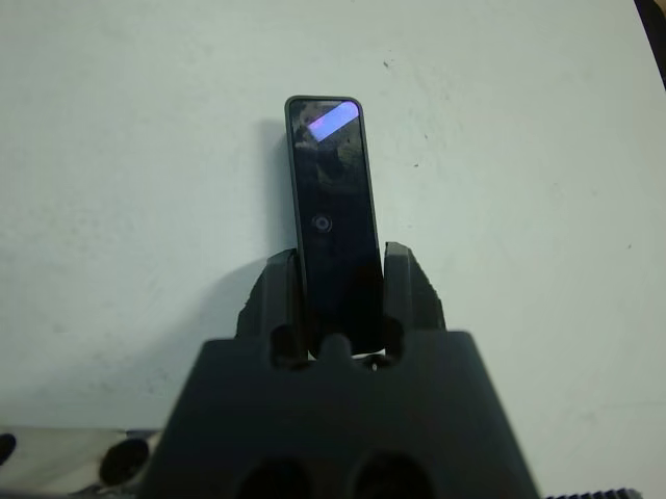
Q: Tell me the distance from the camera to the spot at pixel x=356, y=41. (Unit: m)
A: 0.109 m
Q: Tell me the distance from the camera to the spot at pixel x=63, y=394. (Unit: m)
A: 0.071 m
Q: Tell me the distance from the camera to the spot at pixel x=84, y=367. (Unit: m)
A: 0.073 m
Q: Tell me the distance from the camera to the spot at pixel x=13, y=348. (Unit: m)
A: 0.067 m
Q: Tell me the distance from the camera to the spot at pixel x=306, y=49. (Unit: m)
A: 0.100 m
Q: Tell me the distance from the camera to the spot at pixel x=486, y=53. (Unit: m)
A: 0.139 m
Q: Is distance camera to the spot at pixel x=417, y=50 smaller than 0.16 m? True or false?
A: true
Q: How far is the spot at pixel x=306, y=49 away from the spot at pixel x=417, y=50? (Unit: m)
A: 0.048 m
